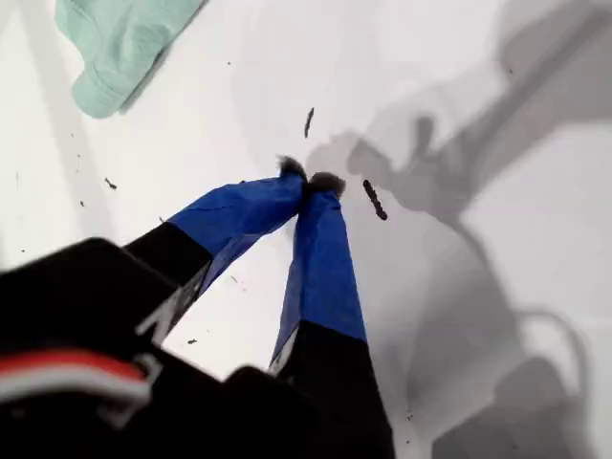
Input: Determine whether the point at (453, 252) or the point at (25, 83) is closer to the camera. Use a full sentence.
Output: Of the point at (453, 252) and the point at (25, 83), the lower depth value goes to the point at (453, 252).
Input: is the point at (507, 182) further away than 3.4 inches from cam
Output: Yes
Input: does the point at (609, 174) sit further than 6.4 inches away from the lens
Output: No
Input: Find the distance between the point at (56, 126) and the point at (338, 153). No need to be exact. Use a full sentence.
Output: The segment joining the point at (56, 126) and the point at (338, 153) has a length of 7 inches.
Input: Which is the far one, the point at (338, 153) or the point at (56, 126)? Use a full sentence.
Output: Between the point at (56, 126) and the point at (338, 153), the one that lies farther from the camera is the point at (56, 126).
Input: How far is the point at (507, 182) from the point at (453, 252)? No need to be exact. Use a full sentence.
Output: The point at (507, 182) and the point at (453, 252) are 1 inch apart.
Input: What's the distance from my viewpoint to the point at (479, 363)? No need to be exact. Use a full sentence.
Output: The camera is separated from the point at (479, 363) by 6 inches.
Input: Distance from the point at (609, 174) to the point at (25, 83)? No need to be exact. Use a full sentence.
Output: The point at (609, 174) lies at a distance from the point at (25, 83) of about 12 inches.
